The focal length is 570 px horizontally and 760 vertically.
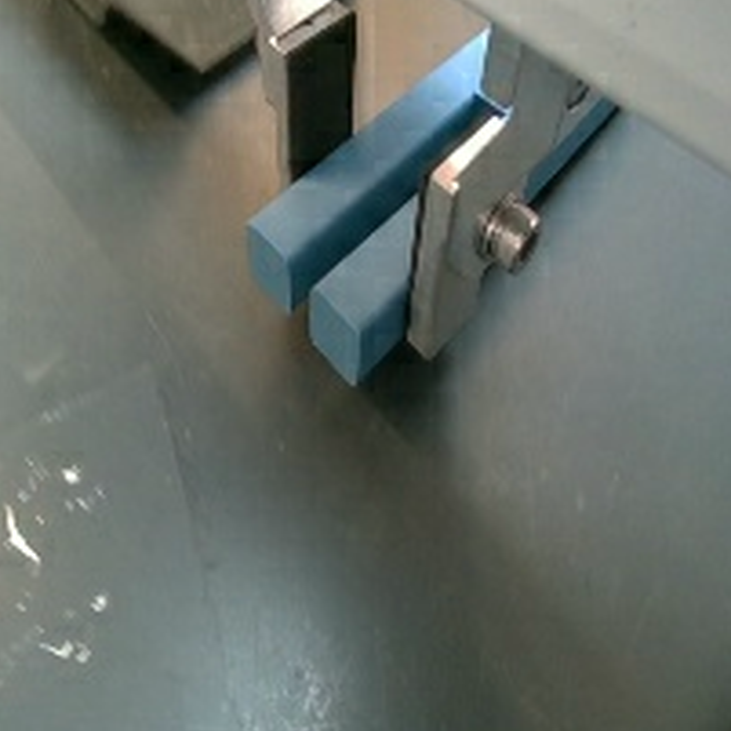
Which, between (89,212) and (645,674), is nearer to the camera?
(645,674)

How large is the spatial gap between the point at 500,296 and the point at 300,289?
63 millimetres

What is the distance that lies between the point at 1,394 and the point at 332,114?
0.105 meters

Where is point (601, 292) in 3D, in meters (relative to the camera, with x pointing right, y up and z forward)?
(0.068, 0.016, 0.167)

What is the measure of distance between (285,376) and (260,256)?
1.12 inches

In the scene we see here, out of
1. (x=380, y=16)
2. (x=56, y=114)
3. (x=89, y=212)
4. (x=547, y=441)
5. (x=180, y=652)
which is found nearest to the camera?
(x=180, y=652)

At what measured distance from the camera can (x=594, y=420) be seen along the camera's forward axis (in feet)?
0.489

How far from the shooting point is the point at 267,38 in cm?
12.5

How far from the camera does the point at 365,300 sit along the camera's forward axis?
124 millimetres

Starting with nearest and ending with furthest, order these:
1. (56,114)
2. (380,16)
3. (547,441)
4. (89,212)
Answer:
(547,441) < (89,212) < (56,114) < (380,16)

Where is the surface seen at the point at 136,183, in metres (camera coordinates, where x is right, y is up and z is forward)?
(-0.076, 0.045, 0.184)

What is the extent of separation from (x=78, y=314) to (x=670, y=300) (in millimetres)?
171

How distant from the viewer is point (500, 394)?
15.2cm

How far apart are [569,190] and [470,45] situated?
0.152ft

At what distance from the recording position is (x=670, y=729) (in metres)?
0.118

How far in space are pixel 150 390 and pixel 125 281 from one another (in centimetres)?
3.2

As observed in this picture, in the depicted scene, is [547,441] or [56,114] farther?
[56,114]

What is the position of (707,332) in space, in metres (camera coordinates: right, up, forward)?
(0.094, 0.007, 0.161)

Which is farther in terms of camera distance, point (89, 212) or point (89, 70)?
point (89, 70)

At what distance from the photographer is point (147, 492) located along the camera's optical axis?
138mm

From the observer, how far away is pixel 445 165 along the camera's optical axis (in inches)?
4.21

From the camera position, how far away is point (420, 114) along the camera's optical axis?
6.20 inches

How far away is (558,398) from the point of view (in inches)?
5.97
